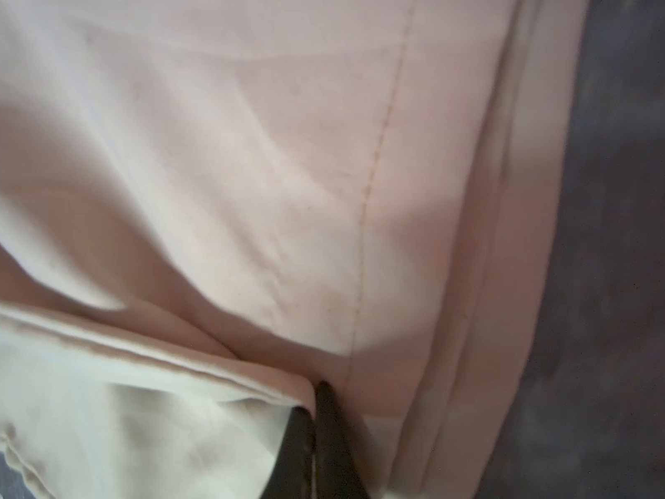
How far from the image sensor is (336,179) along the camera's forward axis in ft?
0.253

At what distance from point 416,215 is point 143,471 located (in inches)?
5.90

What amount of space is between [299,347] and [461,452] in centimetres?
5.5

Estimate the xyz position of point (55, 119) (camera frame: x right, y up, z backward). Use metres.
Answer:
(-0.105, 0.046, -0.096)

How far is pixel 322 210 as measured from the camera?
0.080 meters

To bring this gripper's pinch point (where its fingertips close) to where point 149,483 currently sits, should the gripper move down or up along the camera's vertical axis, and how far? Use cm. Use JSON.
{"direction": "down", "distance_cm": 4.7}

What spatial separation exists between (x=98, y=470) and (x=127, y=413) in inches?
1.70

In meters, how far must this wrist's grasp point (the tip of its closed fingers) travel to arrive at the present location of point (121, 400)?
0.082

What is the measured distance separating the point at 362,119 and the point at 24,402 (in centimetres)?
22.0

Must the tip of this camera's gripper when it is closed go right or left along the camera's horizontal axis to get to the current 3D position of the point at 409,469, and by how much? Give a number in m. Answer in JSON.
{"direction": "right", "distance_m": 0.033}

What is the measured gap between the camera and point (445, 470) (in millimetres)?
90

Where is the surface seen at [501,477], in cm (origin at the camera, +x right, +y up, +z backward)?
(4.7, -6.0, -8.5)

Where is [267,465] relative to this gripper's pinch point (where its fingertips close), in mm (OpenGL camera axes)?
(-15, -27, -10)

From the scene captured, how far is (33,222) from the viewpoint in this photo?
9.5 centimetres

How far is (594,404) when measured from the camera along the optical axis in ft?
0.252

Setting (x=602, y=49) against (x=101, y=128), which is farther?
(x=101, y=128)

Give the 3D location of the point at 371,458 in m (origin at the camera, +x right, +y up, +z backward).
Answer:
(0.012, -0.063, -0.094)

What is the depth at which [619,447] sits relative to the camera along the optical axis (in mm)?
76

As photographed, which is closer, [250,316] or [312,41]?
[312,41]

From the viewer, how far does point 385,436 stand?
9.2 cm

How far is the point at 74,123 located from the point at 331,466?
13.2 cm

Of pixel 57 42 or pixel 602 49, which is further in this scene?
pixel 57 42

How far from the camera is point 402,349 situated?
8.8 cm

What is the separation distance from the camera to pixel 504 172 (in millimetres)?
76

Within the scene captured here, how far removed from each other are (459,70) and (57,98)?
134mm
